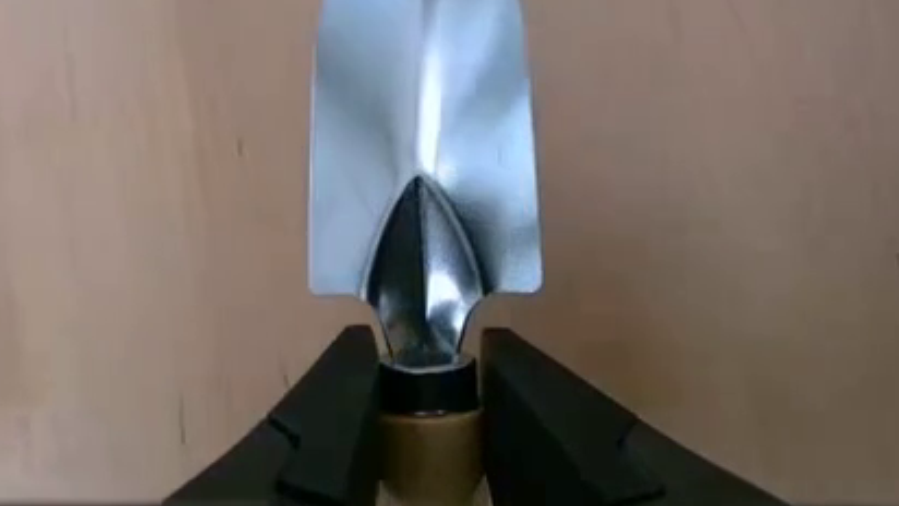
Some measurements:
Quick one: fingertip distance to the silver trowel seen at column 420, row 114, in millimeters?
38 mm

